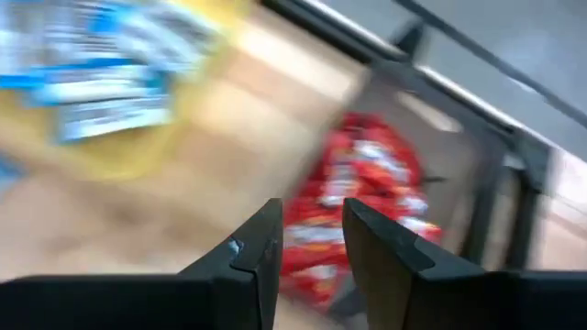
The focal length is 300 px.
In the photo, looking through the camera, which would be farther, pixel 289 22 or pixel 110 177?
pixel 289 22

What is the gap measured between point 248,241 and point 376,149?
0.216 meters

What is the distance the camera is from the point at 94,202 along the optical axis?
0.238 m

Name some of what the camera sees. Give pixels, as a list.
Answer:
- red packets (367, 196)

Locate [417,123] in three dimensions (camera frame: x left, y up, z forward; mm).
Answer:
(-121, 38, 284)

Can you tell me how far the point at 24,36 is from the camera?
23.6 cm

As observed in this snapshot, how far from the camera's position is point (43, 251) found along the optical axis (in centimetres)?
22.3

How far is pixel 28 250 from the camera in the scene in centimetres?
22.1

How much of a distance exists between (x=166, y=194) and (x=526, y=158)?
1.239 feet

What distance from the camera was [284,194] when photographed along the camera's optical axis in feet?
0.911

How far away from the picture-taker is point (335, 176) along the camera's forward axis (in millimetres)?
256

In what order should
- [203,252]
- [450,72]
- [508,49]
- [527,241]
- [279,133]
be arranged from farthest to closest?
[508,49], [450,72], [527,241], [279,133], [203,252]

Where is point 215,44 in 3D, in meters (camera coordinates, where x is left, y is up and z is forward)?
(0.069, 0.107, 0.270)

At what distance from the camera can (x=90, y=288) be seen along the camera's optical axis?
0.035 m

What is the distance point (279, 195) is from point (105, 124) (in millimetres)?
154

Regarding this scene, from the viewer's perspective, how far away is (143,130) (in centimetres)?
25.5

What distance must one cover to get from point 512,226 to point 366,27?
269mm

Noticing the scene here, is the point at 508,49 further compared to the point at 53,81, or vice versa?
the point at 508,49
